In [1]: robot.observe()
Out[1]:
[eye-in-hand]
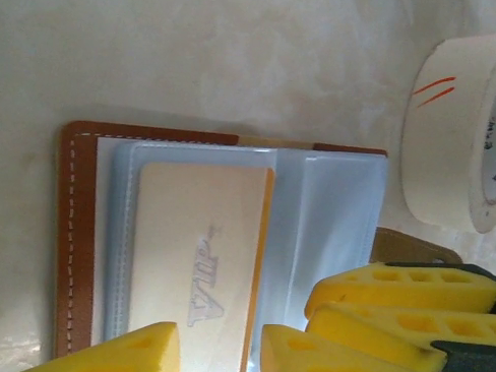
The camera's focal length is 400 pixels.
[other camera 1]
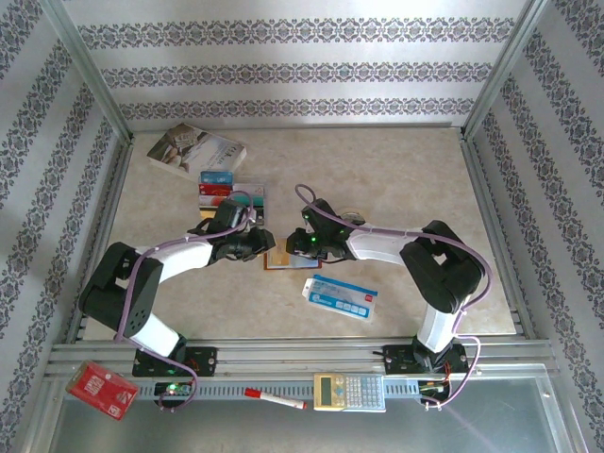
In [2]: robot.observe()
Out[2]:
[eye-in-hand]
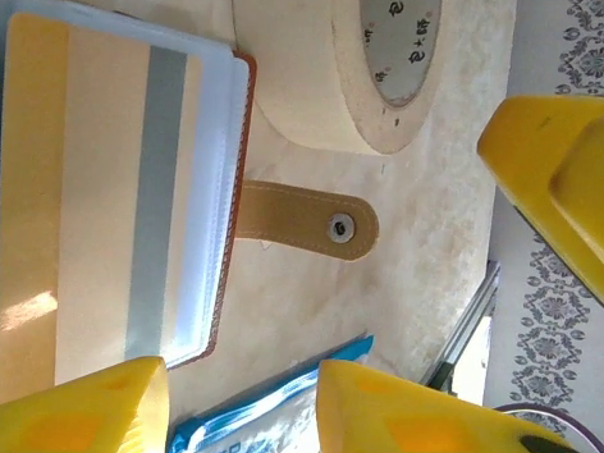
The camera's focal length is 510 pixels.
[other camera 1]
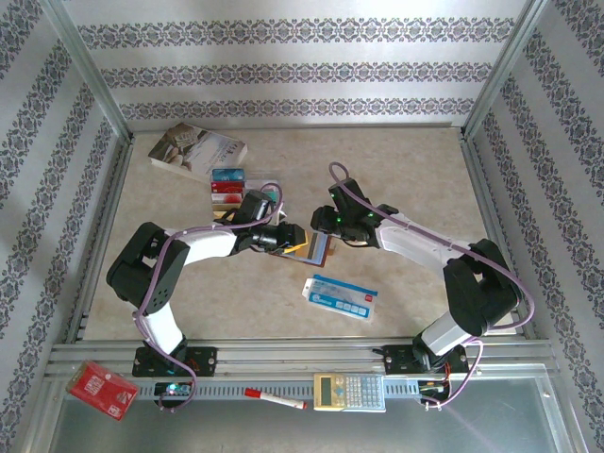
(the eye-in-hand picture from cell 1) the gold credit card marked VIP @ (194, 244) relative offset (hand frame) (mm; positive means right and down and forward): (-8, -6, 33)
